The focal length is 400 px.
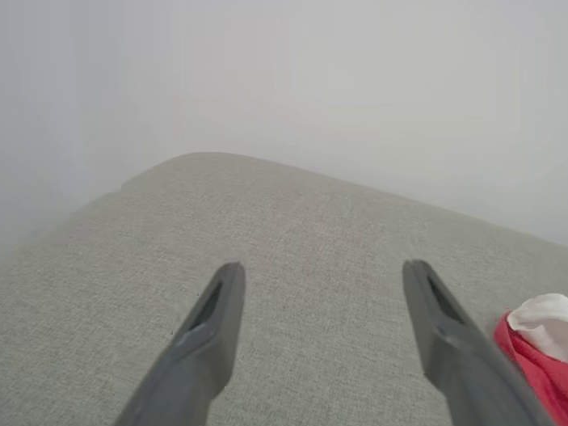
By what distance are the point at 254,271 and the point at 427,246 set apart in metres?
0.17

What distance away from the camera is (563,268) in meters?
0.37

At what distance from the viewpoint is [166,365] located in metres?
0.07

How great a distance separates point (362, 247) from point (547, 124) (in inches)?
15.06

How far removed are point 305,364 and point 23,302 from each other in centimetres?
19.1

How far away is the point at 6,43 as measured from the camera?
628mm

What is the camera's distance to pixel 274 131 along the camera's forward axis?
649 mm

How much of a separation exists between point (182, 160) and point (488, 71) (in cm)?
42.6

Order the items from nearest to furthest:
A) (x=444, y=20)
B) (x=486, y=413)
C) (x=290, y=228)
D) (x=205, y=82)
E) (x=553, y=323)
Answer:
(x=486, y=413) → (x=553, y=323) → (x=290, y=228) → (x=444, y=20) → (x=205, y=82)

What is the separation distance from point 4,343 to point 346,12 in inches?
20.57

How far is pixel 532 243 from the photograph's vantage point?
1.323 ft

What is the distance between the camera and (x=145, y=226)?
36.2cm

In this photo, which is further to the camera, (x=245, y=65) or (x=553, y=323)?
(x=245, y=65)

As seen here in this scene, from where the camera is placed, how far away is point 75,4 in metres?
0.65

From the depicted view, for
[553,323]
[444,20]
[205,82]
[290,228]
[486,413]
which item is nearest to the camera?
[486,413]

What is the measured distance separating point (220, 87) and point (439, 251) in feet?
1.44

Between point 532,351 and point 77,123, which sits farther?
point 77,123

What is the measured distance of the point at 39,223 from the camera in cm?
79.0

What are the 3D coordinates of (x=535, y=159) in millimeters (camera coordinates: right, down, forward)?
(374, -80, 554)

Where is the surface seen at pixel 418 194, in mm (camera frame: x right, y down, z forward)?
(217, -30, 625)

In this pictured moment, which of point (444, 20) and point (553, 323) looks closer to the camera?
point (553, 323)

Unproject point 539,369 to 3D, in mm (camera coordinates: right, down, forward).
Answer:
(169, 104, 245)

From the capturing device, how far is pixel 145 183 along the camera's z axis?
0.43 m
